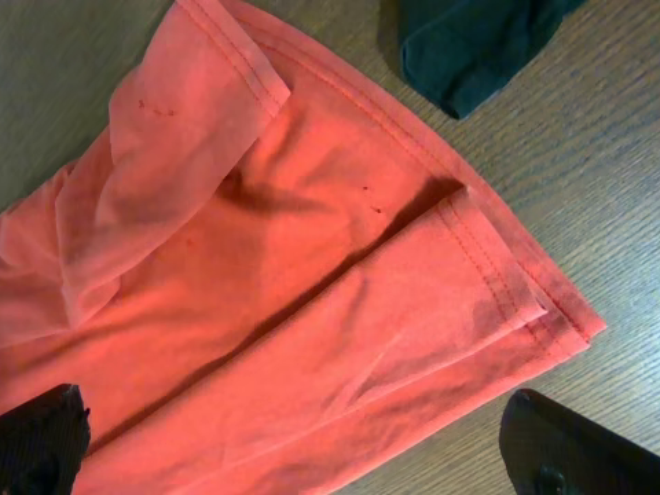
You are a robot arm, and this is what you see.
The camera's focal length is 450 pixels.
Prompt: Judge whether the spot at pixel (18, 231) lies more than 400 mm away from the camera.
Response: no

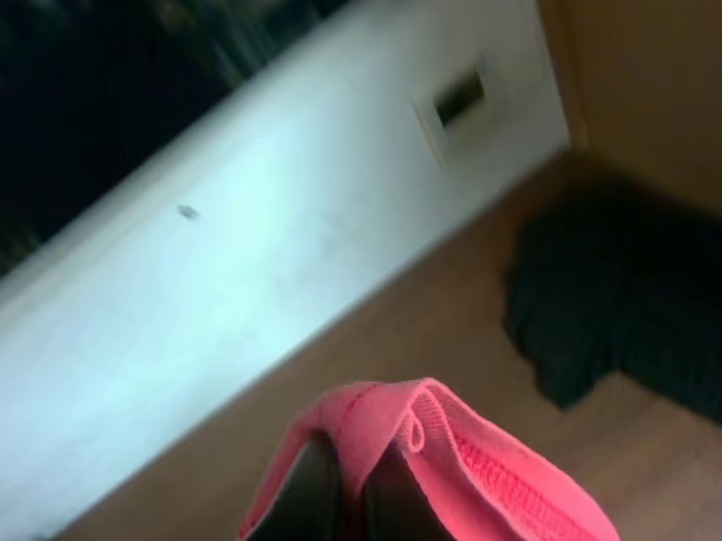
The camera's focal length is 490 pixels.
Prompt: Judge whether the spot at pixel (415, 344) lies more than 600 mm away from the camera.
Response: yes

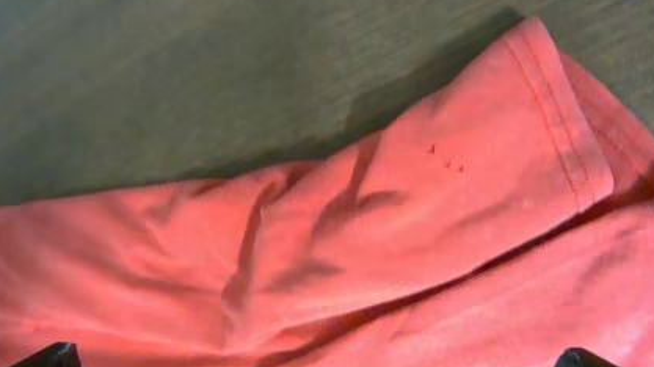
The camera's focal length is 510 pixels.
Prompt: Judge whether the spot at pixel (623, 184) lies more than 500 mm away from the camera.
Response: no

